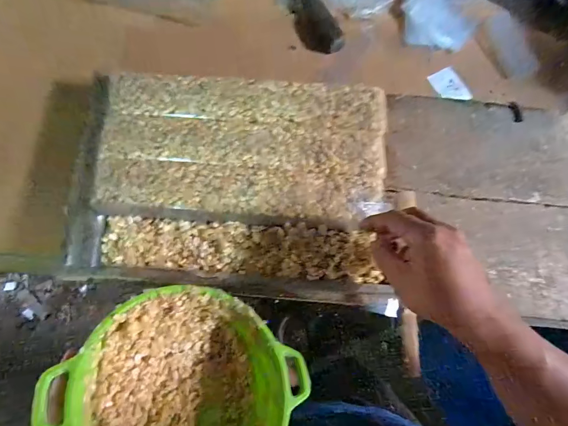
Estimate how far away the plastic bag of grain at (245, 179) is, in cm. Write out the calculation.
Edges: (75, 173), (386, 173)
Actual size: about 39.5 cm
Size in pixels = 386 - 75 = 311 px
Focal length: about 340 px
Distance = focal length * actual size / size in pixels = 340 * 39.5 / 311 = 43.2 cm
